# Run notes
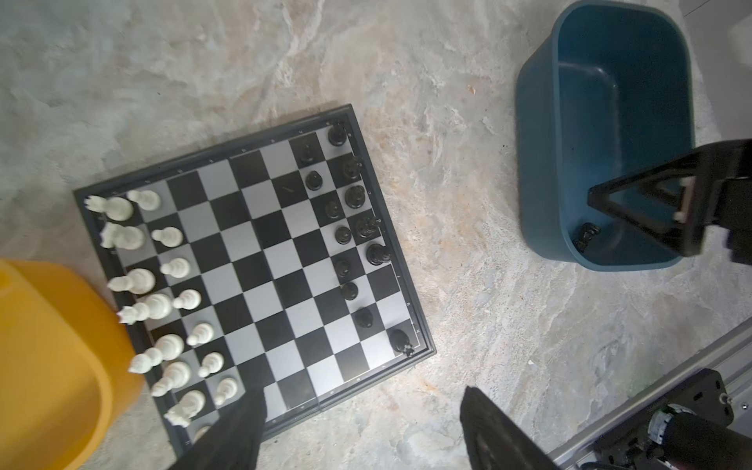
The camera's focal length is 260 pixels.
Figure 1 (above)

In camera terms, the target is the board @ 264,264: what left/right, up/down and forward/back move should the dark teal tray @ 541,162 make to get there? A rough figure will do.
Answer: 27 cm left, 10 cm down and 3 cm back
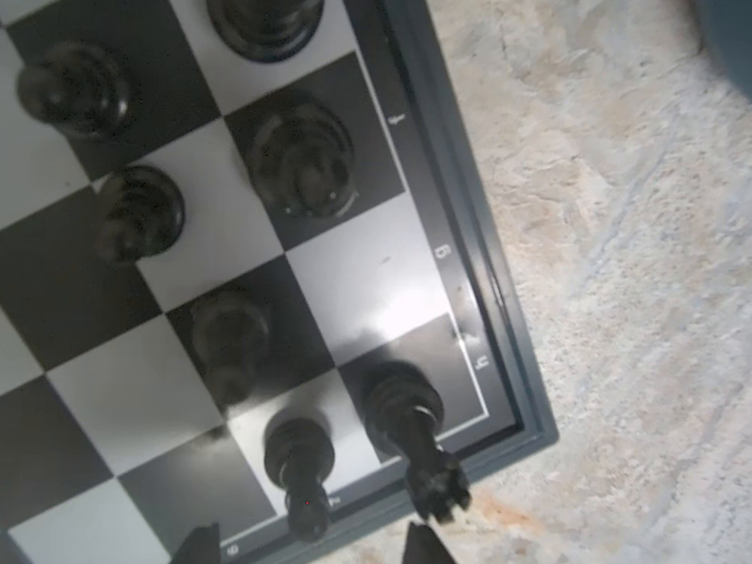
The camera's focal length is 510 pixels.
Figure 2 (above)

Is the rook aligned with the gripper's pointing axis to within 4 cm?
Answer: Yes
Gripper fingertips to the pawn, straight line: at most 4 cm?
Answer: Yes
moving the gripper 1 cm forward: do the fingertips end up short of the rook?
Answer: Yes
